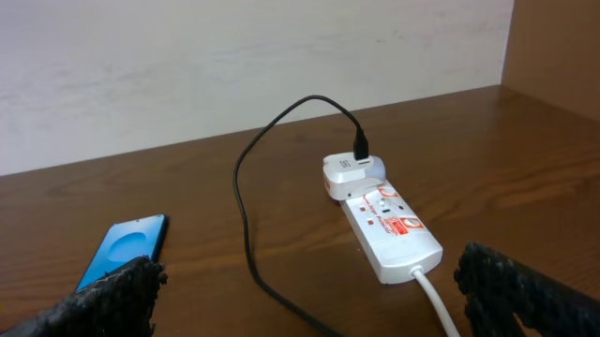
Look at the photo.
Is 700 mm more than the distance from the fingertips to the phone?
yes
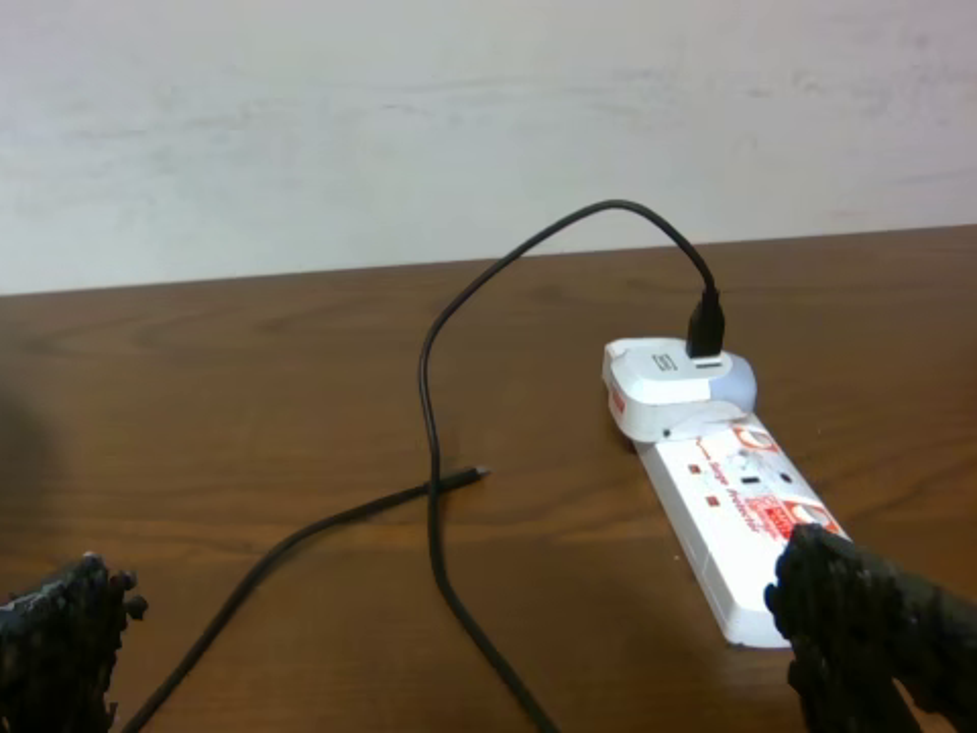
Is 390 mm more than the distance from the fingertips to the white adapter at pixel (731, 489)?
yes
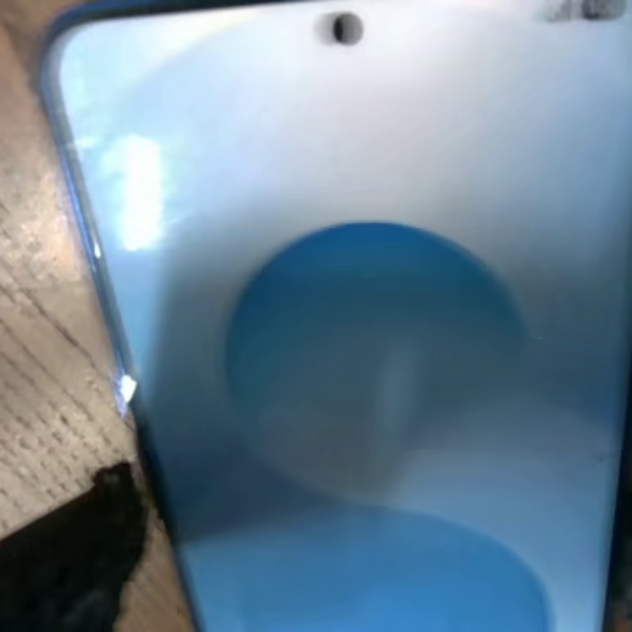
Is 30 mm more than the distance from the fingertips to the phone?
no
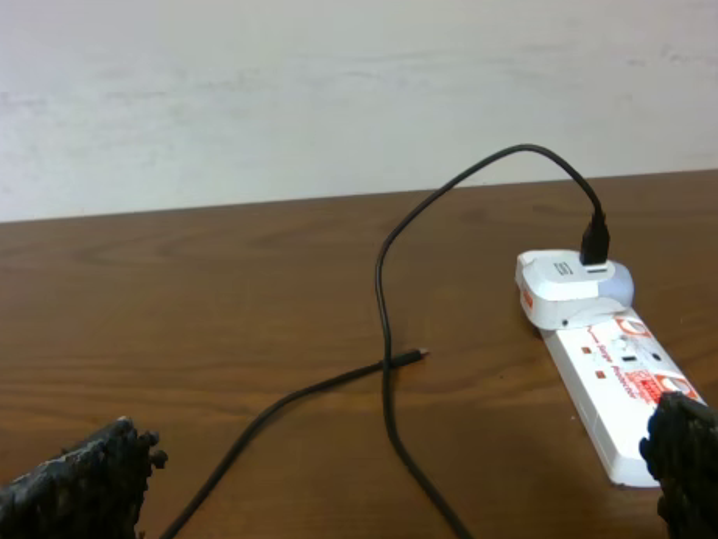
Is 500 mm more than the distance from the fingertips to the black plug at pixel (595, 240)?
yes
